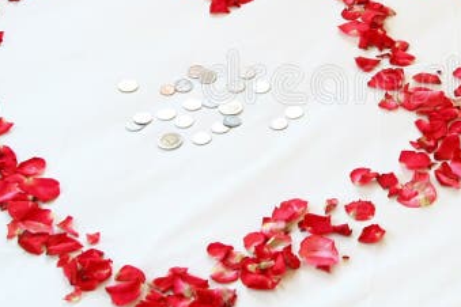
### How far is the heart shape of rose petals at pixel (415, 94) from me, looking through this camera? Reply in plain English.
By my estimate, the heart shape of rose petals at pixel (415, 94) is 1.61 m from the camera.

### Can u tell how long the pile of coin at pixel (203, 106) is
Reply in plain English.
The real-world length of the pile of coin at pixel (203, 106) comes to approximately 0.20 m.

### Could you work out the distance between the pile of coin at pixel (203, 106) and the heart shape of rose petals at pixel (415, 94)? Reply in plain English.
From the pile of coin at pixel (203, 106) to the heart shape of rose petals at pixel (415, 94) it is 0.25 m.

